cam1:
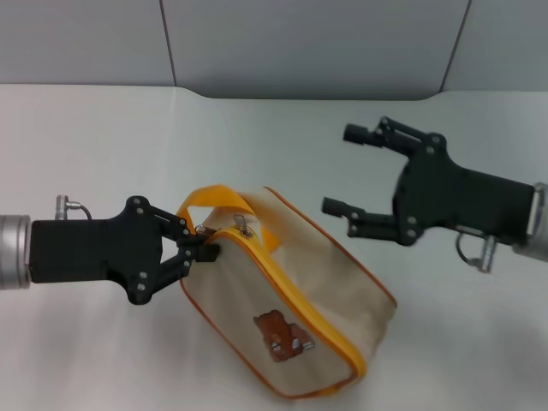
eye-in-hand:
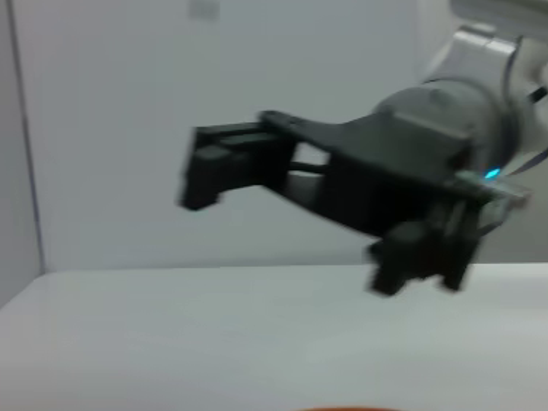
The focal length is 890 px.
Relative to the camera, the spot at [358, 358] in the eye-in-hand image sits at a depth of 0.671 m.
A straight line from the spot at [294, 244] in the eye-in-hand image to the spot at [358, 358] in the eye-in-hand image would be 0.249 m long.
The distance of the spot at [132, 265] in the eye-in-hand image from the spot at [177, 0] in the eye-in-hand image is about 0.277 m.
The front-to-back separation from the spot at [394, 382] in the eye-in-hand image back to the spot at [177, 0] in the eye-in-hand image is 0.237 m.
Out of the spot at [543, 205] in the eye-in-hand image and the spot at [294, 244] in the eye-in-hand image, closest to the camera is the spot at [294, 244] in the eye-in-hand image.
